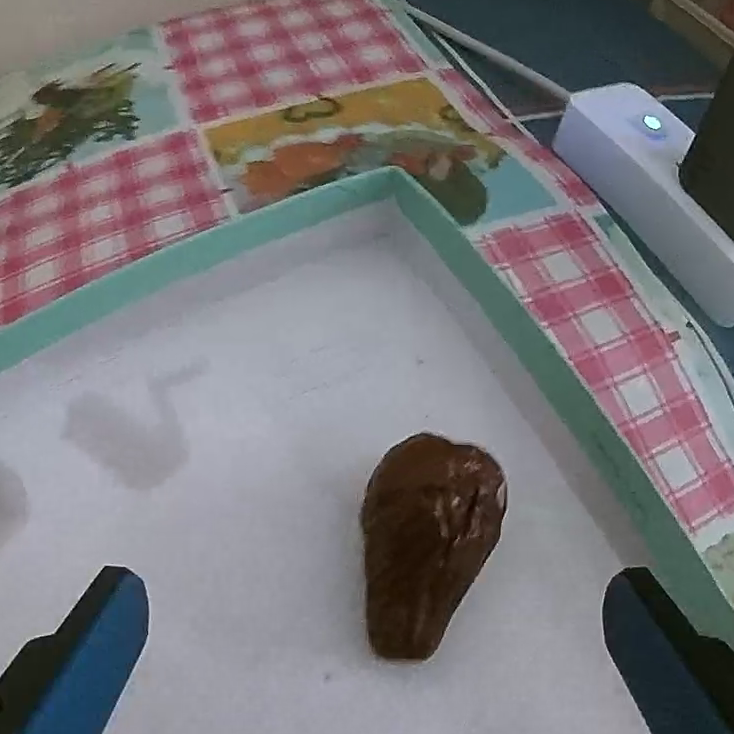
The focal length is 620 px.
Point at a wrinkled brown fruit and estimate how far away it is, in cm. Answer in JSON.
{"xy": [437, 497], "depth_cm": 13.8}
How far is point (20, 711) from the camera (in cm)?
6.5
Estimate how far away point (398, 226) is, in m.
0.201
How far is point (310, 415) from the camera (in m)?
0.177
